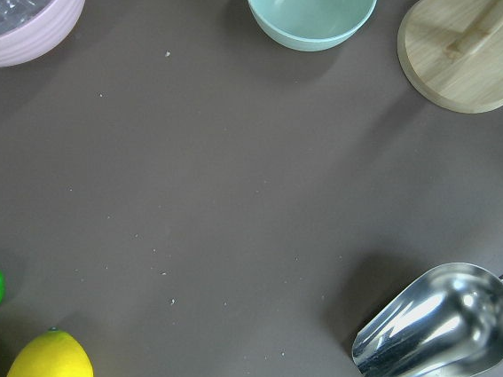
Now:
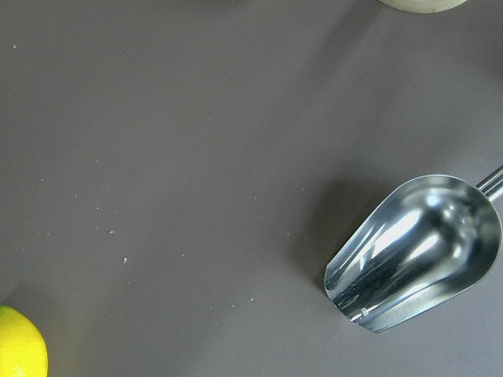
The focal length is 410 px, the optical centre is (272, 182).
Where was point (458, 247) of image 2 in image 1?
[477, 331]
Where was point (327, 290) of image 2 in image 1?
[354, 356]
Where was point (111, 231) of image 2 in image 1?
[163, 273]
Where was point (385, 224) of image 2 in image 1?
[413, 302]
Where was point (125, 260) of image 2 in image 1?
[173, 301]
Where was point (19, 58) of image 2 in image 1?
[104, 106]
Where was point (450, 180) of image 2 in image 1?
[476, 269]
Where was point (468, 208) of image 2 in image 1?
[490, 296]
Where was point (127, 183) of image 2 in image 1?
[184, 230]
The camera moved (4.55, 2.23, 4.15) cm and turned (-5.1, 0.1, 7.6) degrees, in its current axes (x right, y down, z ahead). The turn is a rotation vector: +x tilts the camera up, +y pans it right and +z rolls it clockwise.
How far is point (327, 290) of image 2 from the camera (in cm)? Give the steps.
Match in image 1: (354, 356)
Lens distortion: small
With the camera's turn undone = (354, 356) rotated by (5.1, -0.1, -7.6) degrees = (370, 303)
Shift in x = 370 - 327 = 43 px
Pixels from centre = 370 - 272 = 98 px
Depth = (focal length * move right - pixels from centre * move ahead) / shift = (410 * 4.55 - 98 * 4.15) / 43 = (1865.5 - 406.7) / 43 = 1458.8 / 43 = 33.9 cm
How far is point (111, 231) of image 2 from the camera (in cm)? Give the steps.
Match in image 1: (163, 273)
Lens distortion: small
With the camera's turn undone = (163, 273) rotated by (5.1, -0.1, -7.6) degrees = (174, 249)
Shift in x = 174 - 111 = 63 px
Pixels from centre = 174 - 272 = -98 px
Depth = (focal length * move right - pixels from centre * move ahead) / shift = (410 * 4.55 - (-98) * 4.15) / 63 = (1865.5 - (-406.7)) / 63 = 2272.2 / 63 = 36.1 cm
